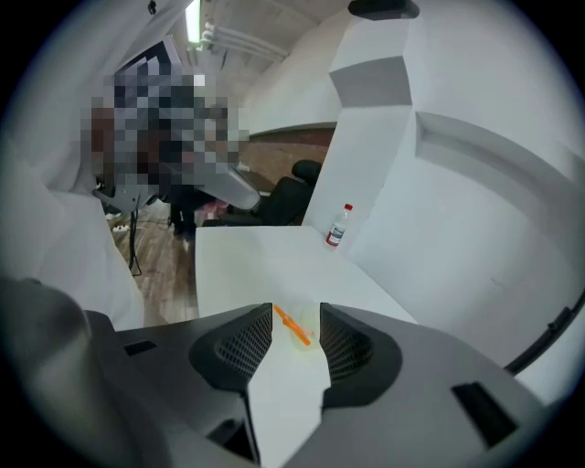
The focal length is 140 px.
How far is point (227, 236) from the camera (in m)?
0.514
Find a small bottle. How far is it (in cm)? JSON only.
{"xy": [340, 225], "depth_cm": 55.7}
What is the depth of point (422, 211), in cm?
44.4
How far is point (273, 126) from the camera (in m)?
1.245
